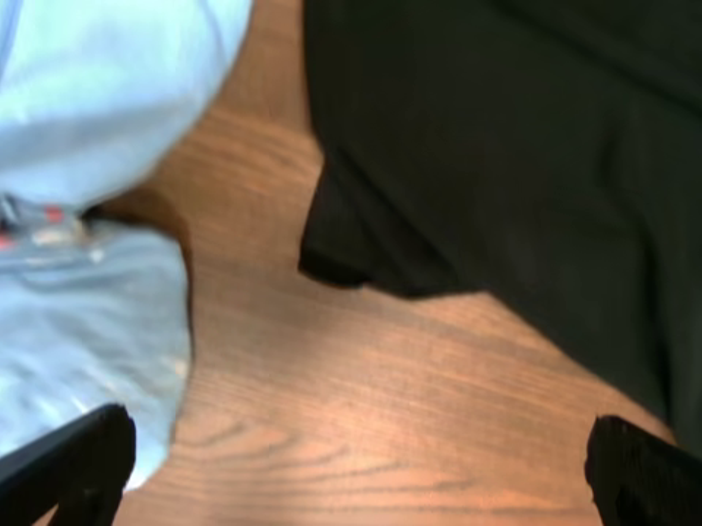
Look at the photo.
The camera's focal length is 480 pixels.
The distance between the camera and pixel (x=106, y=441) comes out to 0.09 metres.
The direct distance between pixel (x=427, y=275) and pixel (x=209, y=171) works out to 0.12 metres.
The estimated depth of pixel (x=685, y=437) from the camera is 0.27 metres.
Pixel (x=367, y=94) and pixel (x=685, y=437) sit about 0.27 metres from each other.
The Euclidean distance from pixel (x=21, y=323) to pixel (x=176, y=452) measures 0.11 metres.
From the lens, pixel (x=21, y=323) is about 0.23 metres away.
Pixel (x=427, y=275) is at a depth of 0.25 metres.
Of pixel (x=176, y=452) and pixel (x=367, y=94), the one nearer the lens is pixel (x=367, y=94).
